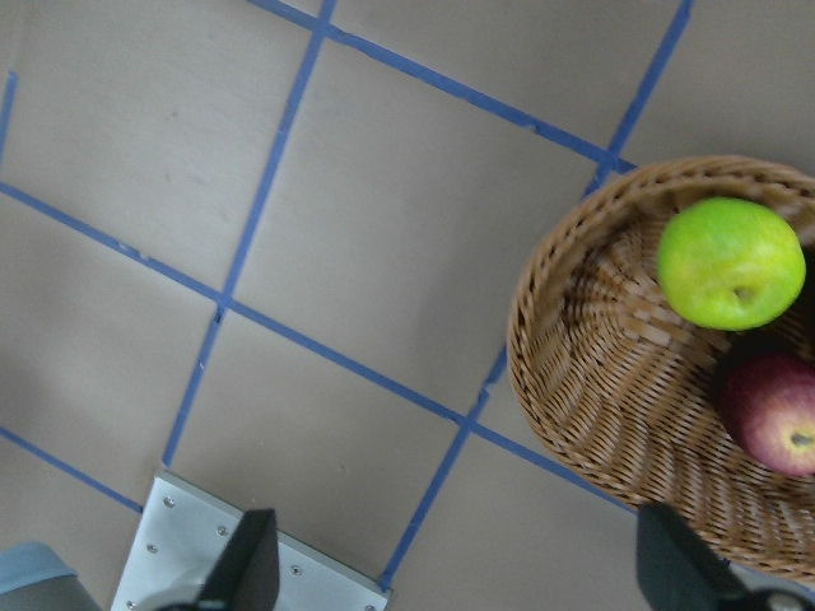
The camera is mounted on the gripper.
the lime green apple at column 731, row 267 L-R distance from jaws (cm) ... right by 17.8
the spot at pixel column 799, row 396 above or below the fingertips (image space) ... above
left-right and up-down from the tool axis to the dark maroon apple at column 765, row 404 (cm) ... right by 22.0, then down by 3.2
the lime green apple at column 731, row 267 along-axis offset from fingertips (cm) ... 19.9
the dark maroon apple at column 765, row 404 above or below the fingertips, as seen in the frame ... above
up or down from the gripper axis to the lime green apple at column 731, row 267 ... up
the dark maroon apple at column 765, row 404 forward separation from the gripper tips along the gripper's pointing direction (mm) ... 224
